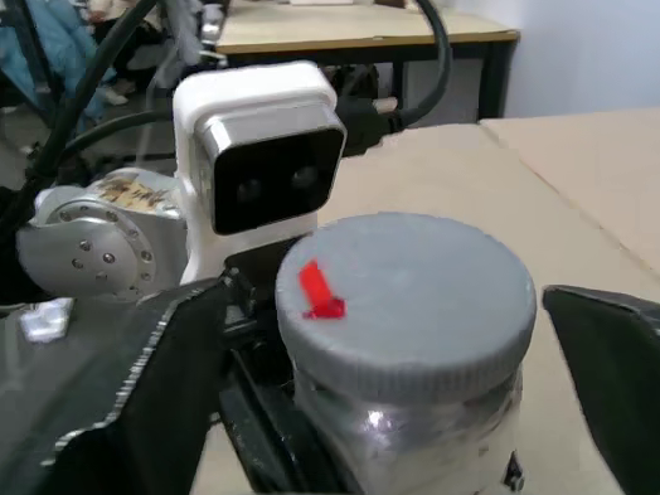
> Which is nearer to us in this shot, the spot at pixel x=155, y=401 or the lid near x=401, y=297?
the spot at pixel x=155, y=401
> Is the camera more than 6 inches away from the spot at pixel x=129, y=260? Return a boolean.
true
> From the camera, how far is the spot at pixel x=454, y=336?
81 millimeters
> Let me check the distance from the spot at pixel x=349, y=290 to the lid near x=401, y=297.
9 millimeters
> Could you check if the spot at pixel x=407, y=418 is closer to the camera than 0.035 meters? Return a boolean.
false
